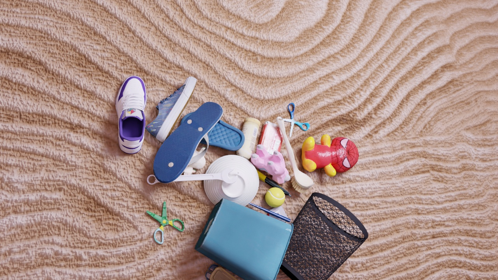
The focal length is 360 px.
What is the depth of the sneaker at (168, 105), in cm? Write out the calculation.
Edges: (191, 76), (156, 138)
Actual size parallel to the image plane ≈ 22.3 cm
Size in the image = sqrt((191 - 156)^2 + (138 - 76)^2) = 71 px
Depth = focal length * actual size / size in the image = 360 * 22.3 / 71 = 113.1 cm
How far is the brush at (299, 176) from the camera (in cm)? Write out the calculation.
Edges: (276, 118), (310, 187)
Actual size parallel to the image plane ≈ 26.2 cm
Size in the image = sqrt((310 - 276)^2 + (187 - 118)^2) = 77 px
Depth = focal length * actual size / size in the image = 360 * 26.2 / 77 = 122.5 cm
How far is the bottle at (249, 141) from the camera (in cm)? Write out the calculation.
Edges: (253, 117), (243, 157)
Actual size parallel to the image plane ≈ 13.6 cm
Size in the image = sqrt((253 - 243)^2 + (157 - 117)^2) = 41 px
Depth = focal length * actual size / size in the image = 360 * 13.6 / 41 = 119.4 cm
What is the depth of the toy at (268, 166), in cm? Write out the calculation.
Edges: (252, 153), (289, 180)
Actual size parallel to the image plane ≈ 14.9 cm
Size in the image = sqrt((289 - 252)^2 + (180 - 153)^2) = 46 px
Depth = focal length * actual size / size in the image = 360 * 14.9 / 46 = 116.6 cm
